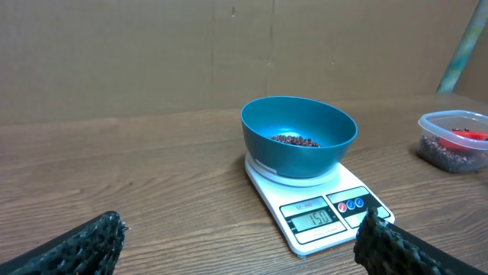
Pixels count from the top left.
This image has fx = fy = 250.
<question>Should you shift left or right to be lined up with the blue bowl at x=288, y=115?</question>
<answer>right</answer>
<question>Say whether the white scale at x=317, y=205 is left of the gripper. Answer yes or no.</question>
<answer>No.</answer>
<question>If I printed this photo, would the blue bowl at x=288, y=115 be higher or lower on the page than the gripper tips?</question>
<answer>Higher.</answer>
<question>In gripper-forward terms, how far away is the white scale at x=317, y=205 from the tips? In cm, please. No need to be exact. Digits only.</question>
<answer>18</answer>
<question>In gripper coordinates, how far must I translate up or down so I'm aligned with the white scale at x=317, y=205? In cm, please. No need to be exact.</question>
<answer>down: 15</answer>
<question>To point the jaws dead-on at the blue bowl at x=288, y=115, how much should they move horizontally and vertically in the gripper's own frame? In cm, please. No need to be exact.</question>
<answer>right: 8, then down: 9</answer>
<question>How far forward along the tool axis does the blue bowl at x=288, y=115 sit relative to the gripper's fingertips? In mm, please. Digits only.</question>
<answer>342</answer>
